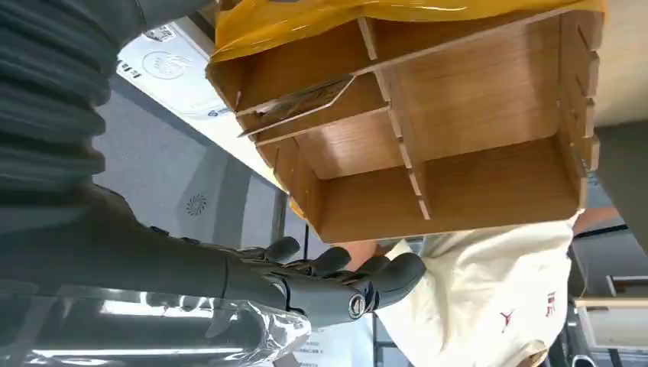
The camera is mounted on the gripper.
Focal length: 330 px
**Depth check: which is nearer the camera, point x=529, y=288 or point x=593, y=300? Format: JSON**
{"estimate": "point x=529, y=288"}

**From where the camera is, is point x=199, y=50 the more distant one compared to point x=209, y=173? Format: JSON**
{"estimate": false}

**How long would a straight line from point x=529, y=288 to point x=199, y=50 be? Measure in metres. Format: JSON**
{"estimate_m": 0.737}

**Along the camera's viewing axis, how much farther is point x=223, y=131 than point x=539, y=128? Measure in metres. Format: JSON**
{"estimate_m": 0.141}

